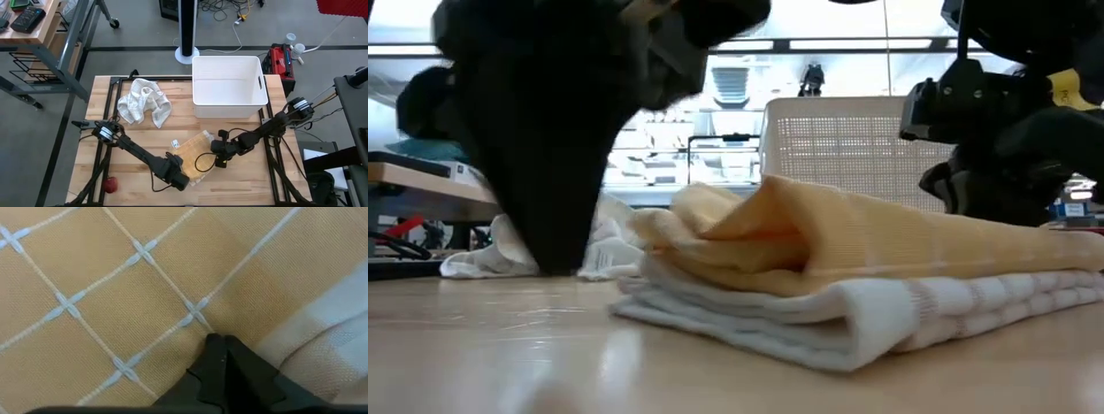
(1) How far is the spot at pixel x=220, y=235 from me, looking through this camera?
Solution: Around 4.7 in
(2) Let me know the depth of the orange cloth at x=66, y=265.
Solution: Around 4.6 in
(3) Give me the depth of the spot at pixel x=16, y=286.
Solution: Around 4.5 in
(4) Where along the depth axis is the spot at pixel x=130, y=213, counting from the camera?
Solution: Around 4.8 in
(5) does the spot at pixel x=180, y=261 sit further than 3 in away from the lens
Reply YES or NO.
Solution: YES
